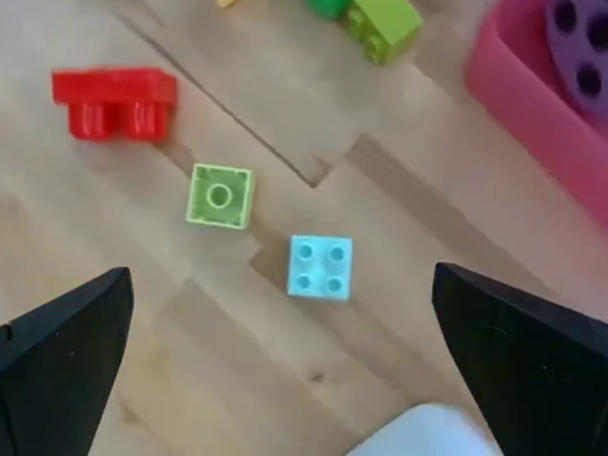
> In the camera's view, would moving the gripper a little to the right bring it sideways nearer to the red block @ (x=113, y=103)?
no
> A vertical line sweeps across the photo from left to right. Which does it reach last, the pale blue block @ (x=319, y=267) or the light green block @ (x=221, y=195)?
the pale blue block
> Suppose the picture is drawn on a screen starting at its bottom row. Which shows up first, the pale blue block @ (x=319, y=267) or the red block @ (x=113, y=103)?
the pale blue block
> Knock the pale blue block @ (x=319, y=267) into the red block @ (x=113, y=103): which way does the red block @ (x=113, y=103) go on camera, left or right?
left
